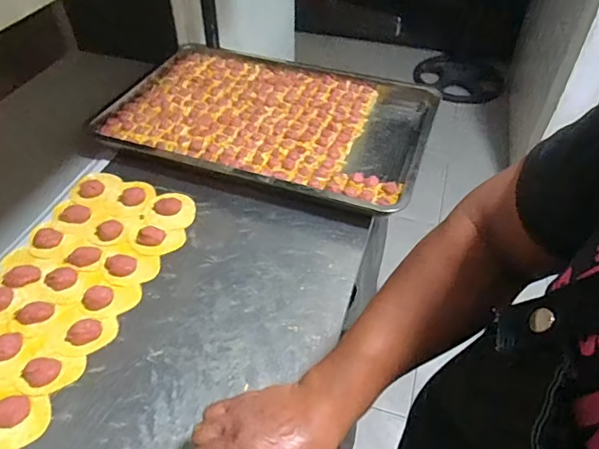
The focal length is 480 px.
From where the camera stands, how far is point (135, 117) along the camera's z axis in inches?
35.24

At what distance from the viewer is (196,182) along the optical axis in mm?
822

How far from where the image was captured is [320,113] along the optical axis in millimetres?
900

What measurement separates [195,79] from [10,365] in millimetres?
638

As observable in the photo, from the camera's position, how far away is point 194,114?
90.3cm

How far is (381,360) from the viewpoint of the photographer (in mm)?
420

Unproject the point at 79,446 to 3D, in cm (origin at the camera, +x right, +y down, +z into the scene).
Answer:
(-23.6, 23.9, 51.3)

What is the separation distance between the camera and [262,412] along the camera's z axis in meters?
0.412

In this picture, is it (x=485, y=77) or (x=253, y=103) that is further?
(x=485, y=77)

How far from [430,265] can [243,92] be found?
661mm

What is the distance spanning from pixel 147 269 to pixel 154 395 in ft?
0.627

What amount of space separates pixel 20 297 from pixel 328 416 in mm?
464

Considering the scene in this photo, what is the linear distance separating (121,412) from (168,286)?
17.7 cm

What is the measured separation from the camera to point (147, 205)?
774 mm

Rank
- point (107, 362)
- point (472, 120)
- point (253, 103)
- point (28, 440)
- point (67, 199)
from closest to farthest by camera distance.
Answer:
1. point (28, 440)
2. point (107, 362)
3. point (67, 199)
4. point (253, 103)
5. point (472, 120)

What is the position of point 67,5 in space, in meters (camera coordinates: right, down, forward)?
(-0.497, -0.469, 1.021)

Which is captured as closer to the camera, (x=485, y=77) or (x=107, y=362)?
(x=107, y=362)

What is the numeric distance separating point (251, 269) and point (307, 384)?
283 millimetres

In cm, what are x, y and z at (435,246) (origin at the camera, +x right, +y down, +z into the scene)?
(12.1, 2.0, 42.3)

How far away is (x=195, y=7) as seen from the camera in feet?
3.310

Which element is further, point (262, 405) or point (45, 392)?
point (45, 392)

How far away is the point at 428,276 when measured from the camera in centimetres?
41.4

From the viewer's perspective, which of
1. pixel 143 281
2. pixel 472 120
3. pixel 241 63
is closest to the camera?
pixel 143 281
